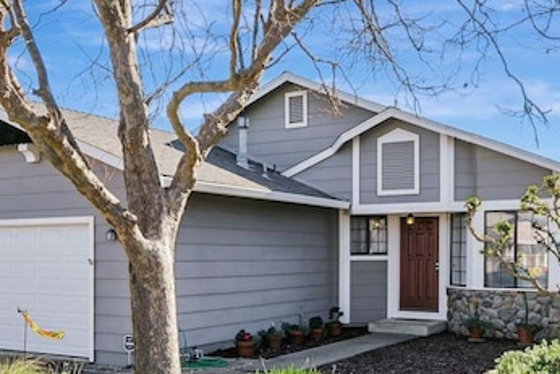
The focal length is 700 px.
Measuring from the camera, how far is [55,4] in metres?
5.63

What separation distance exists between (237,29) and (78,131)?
5625 millimetres

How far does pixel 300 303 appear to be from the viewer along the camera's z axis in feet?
42.9

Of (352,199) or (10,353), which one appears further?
(352,199)

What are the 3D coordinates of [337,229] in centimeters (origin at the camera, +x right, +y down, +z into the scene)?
(119, 88, 1444)

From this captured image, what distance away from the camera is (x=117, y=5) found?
5299 mm

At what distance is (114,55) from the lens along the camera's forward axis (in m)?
5.37

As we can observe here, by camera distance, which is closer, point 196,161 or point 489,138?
point 196,161

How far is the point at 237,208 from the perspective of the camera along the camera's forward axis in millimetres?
11297

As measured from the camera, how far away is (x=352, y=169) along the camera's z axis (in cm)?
1388

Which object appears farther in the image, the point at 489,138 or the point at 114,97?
the point at 489,138

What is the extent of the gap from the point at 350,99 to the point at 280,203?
3.13m

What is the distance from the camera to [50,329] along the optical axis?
1007 centimetres

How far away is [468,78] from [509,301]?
300 inches

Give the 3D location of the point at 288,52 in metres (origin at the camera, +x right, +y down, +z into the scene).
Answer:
(0.07, -1.09, 5.82)

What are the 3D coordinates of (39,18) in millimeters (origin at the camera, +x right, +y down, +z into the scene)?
(-1900, -1322, 5592)

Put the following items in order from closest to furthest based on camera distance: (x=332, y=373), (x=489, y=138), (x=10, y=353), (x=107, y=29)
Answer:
(x=107, y=29) < (x=332, y=373) < (x=10, y=353) < (x=489, y=138)

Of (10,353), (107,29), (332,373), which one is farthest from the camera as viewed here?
(10,353)

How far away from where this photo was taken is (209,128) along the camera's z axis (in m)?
5.65

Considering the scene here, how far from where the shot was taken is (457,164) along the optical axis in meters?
12.9

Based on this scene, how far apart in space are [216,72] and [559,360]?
423 cm

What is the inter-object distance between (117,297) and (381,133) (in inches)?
252

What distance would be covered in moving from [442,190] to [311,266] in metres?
2.88
